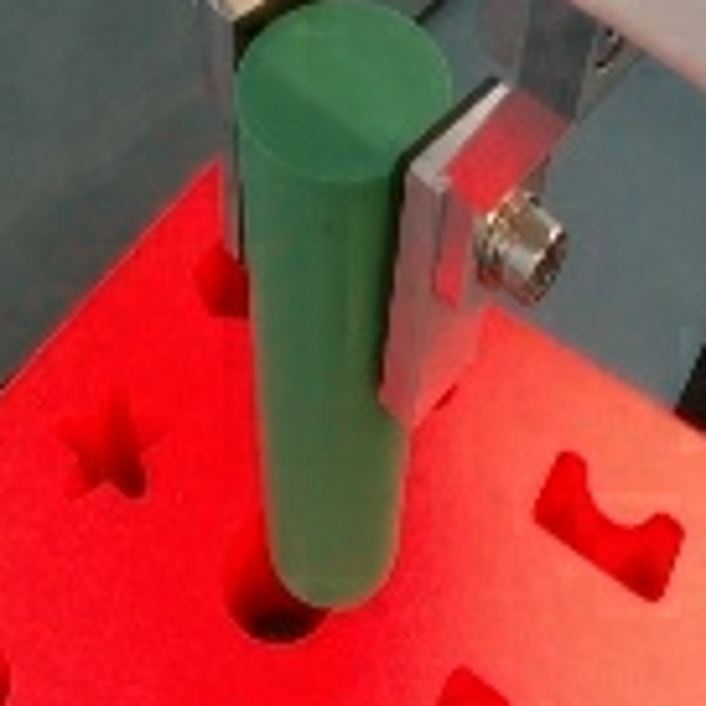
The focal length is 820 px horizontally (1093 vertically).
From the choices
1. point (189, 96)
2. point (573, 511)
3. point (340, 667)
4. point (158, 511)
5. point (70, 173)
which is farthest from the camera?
point (189, 96)

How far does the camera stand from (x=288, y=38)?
0.418 feet

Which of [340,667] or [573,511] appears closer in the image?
[340,667]

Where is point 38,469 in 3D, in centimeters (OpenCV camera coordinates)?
(-10.0, 2.8, 25.0)

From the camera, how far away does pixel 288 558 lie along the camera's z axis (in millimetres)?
176

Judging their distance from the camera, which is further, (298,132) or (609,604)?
(609,604)

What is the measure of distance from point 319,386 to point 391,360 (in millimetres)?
14

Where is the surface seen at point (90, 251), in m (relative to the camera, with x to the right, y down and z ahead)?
(-0.113, -0.032, 0.347)

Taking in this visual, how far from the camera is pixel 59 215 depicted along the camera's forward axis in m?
0.34

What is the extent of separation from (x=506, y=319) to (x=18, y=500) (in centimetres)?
17.2

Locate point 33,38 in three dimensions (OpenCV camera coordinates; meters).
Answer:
(-0.132, -0.097, 0.336)

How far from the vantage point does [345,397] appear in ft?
0.46

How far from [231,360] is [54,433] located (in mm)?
61

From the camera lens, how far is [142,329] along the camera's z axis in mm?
283

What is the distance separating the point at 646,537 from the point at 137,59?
258 millimetres

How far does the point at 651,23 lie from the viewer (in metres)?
0.07

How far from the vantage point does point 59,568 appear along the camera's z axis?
0.23 m

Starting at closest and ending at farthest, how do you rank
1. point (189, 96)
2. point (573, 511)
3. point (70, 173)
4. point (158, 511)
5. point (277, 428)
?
1. point (277, 428)
2. point (158, 511)
3. point (573, 511)
4. point (70, 173)
5. point (189, 96)

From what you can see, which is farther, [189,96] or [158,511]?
[189,96]

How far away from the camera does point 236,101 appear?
0.12 meters

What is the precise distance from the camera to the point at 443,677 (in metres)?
0.22

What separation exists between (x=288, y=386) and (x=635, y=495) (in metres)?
0.16
